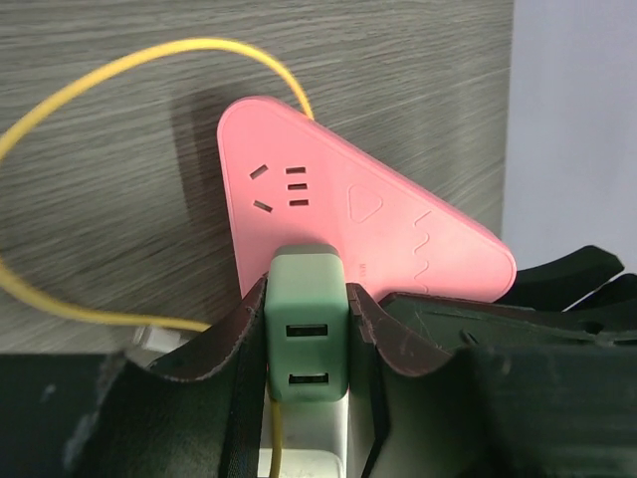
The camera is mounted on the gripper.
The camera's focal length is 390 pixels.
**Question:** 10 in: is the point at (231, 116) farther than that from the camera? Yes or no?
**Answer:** No

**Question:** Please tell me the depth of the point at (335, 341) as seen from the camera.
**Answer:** 4.7 in

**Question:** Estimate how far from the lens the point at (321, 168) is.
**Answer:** 5.7 in

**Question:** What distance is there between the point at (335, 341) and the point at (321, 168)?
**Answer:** 2.5 in

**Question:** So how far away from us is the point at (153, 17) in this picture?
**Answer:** 5.5 in

